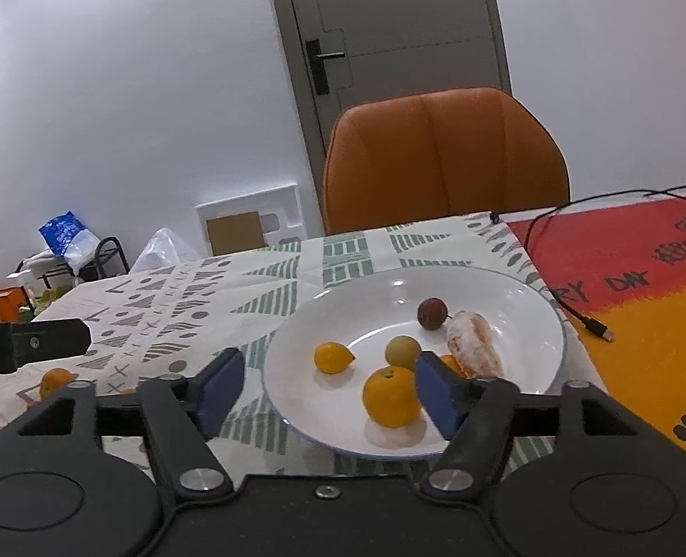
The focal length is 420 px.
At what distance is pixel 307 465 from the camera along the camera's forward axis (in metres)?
0.24

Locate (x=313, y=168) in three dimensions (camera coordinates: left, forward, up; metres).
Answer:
(0.120, 1.731, 0.458)

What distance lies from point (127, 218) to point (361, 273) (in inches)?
69.00

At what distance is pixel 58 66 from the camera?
4.913ft

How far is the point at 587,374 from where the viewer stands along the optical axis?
23.9cm

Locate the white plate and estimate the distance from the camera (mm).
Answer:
(532,375), 238 mm

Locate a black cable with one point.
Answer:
(583,318)

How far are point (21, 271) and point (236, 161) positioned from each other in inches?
51.61

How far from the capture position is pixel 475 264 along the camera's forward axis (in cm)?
42.9

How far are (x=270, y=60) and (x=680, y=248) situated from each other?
5.218 feet

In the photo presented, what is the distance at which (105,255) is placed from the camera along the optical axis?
1.80 metres

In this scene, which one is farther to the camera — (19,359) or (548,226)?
(548,226)

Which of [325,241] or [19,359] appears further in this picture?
[325,241]

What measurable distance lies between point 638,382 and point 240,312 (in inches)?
14.61

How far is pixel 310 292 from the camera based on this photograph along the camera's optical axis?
17.36 inches

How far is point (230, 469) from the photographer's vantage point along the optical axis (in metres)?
0.25

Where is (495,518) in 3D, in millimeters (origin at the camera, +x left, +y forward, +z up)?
(-21, 49, -33)

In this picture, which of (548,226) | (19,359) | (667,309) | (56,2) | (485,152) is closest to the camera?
(19,359)

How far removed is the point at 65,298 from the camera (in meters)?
0.58
